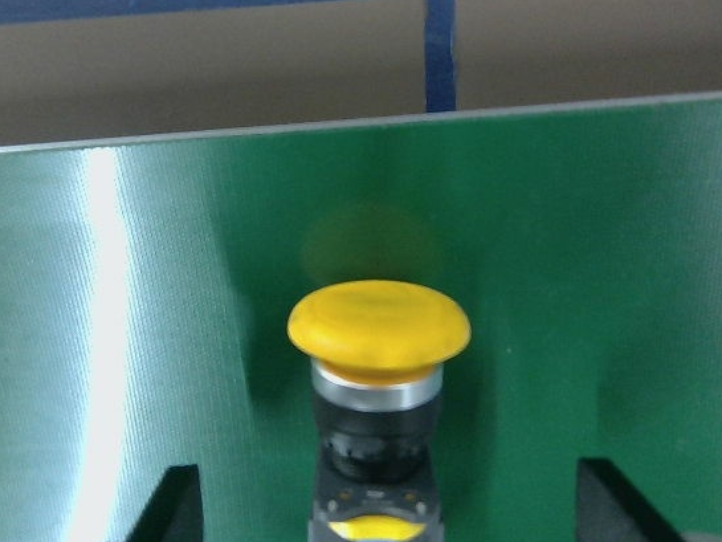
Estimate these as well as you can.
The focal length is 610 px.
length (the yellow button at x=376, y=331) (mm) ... 42
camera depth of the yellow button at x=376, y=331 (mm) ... 134
